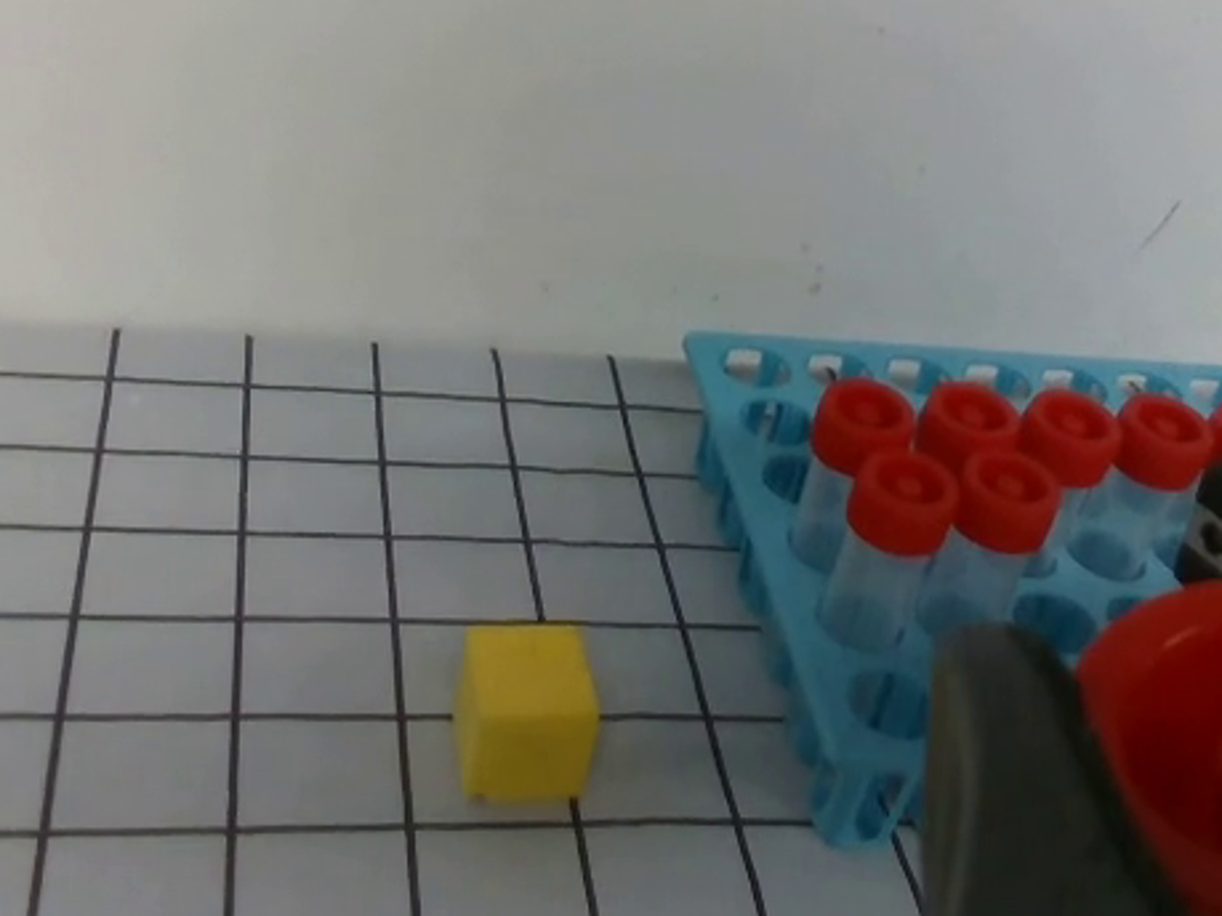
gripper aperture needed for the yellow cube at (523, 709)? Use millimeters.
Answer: The physical width of the yellow cube at (523, 709) comes out to 45 millimeters.
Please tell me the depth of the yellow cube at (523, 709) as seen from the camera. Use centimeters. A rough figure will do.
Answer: Seen from the camera, the yellow cube at (523, 709) lies at a depth of 48 centimeters.
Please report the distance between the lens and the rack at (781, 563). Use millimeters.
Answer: Looking through the camera, the rack at (781, 563) is about 538 millimeters away.
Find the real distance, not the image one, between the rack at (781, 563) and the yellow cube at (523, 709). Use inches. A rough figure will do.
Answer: The real-world distance between the rack at (781, 563) and the yellow cube at (523, 709) is approximately 4 inches.
